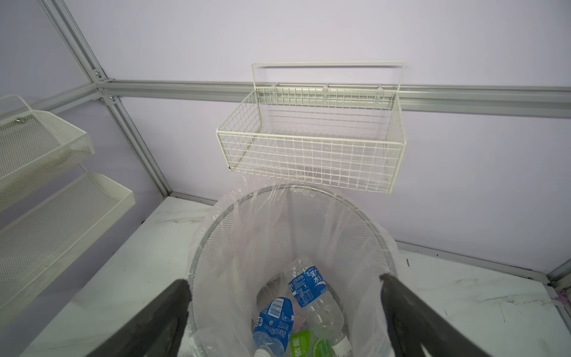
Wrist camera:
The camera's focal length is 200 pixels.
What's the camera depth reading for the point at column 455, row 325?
Looks like 0.417 metres.
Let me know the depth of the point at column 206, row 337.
Roughly 0.209 metres from the viewpoint.
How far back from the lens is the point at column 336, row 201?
It's roughly 0.330 metres from the lens.
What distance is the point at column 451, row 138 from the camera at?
Close to 0.373 metres.
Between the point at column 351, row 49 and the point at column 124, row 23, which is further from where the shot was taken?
The point at column 124, row 23, I'd say.
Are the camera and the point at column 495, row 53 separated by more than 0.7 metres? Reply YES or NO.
NO
